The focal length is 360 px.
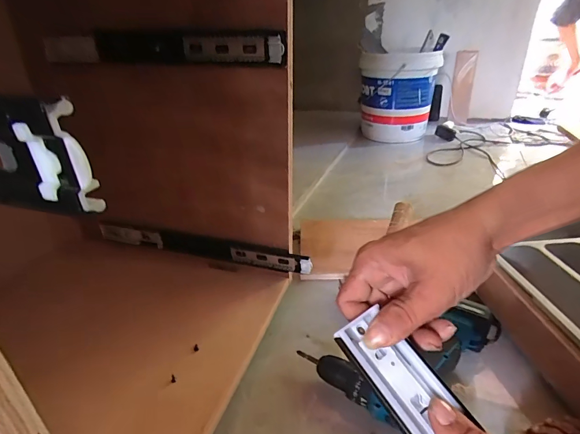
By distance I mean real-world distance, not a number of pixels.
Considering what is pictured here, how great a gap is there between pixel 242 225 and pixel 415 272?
0.403 m

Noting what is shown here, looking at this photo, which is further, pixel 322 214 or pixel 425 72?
pixel 425 72

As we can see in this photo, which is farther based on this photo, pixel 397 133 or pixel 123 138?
pixel 397 133

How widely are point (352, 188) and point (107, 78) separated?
2.337 feet

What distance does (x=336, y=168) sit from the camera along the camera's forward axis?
120.7cm

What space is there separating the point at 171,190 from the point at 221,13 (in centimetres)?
32.3

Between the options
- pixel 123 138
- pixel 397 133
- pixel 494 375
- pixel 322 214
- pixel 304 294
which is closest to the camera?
pixel 494 375

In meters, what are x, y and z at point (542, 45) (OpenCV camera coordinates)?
(1.384, -0.938, 1.949)

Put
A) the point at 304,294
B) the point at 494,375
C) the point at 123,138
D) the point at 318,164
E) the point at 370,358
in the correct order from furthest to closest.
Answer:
the point at 318,164 > the point at 304,294 > the point at 123,138 > the point at 494,375 > the point at 370,358

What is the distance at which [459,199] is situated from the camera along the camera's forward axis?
3.534 feet

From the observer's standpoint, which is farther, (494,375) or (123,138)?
(123,138)

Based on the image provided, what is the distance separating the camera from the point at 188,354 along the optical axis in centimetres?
49.7

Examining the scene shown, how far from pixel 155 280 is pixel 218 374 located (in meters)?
0.235

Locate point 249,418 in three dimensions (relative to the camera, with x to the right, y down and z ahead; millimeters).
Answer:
(-52, 262, 463)

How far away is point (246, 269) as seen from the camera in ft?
2.138

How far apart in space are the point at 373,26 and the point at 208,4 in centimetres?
122.9

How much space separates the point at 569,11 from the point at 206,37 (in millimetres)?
1837

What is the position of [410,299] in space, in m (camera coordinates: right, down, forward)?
(0.084, 0.057, 0.247)

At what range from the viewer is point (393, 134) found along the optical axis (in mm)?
1391

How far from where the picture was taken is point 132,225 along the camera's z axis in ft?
2.316

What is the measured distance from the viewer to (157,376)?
1.528ft

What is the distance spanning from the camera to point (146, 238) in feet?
2.298

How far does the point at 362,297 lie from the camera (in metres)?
0.277
